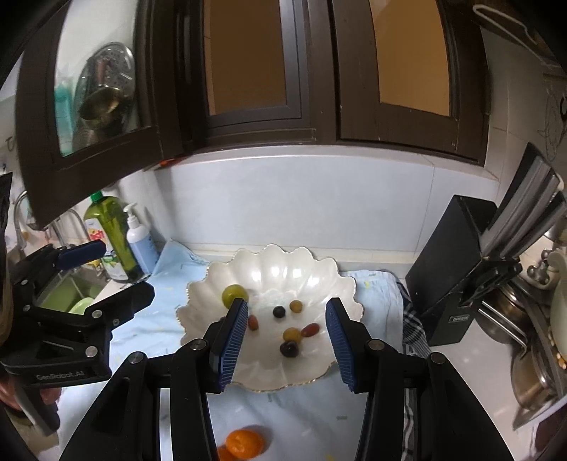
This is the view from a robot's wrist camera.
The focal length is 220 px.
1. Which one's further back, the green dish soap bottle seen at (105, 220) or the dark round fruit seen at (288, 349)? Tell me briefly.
the green dish soap bottle
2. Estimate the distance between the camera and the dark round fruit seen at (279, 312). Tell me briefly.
Maybe 35.8 centimeters.
